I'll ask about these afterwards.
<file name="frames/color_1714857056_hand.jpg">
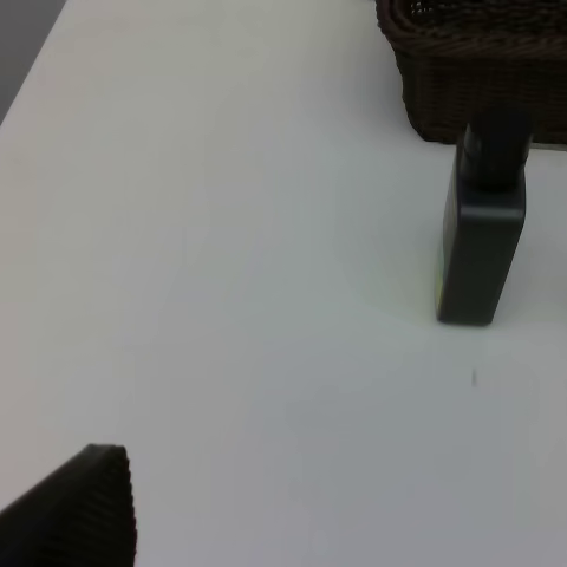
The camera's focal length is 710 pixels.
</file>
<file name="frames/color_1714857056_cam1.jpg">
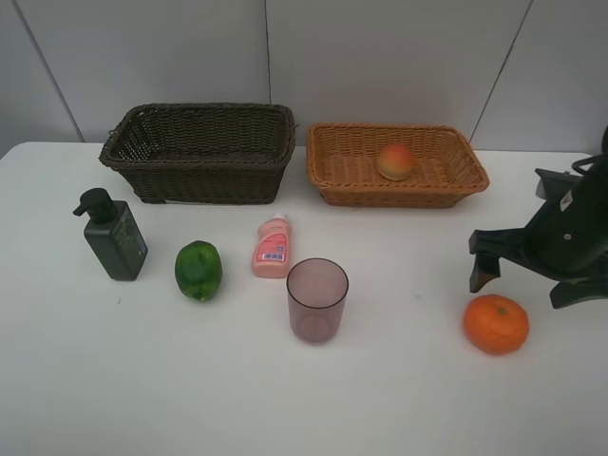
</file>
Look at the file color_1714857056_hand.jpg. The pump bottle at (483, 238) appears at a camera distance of 358 mm.
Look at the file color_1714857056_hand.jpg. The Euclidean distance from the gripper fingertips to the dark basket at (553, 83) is 398 mm.
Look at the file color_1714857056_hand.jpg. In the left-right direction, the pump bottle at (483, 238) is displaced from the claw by 68 mm to the right.
